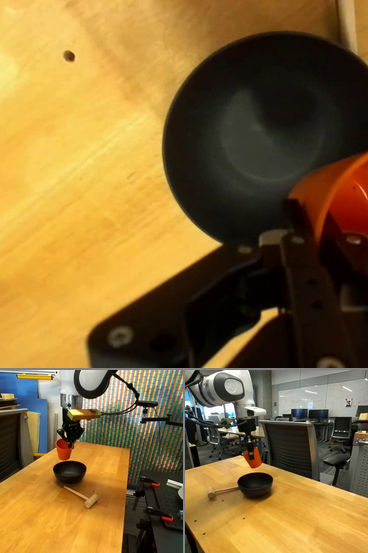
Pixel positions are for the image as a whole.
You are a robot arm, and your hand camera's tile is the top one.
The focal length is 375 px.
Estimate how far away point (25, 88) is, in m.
0.321
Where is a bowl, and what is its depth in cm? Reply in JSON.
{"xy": [261, 138], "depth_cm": 33.3}
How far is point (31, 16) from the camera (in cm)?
29.8
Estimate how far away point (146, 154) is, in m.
0.346
